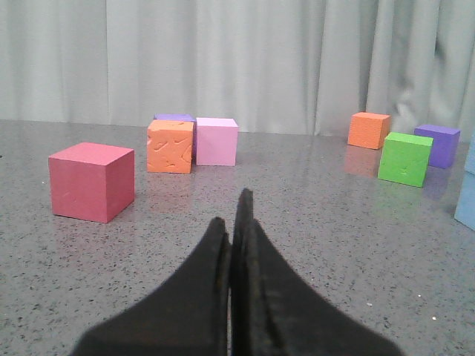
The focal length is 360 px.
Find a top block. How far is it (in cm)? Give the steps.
Pixel: (368, 127)
Edges: (366, 148), (371, 113)
Apparent span = √((371 − 366)² + (148 − 113)²) = 35 px
Real span ≈ 6.9 cm
Distance from the camera = focal length × real span / apparent span = 360 × 6.9 / 35 = 71.0 cm
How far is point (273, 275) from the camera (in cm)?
7.7
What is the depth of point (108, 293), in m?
0.260
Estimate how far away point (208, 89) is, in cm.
76.6
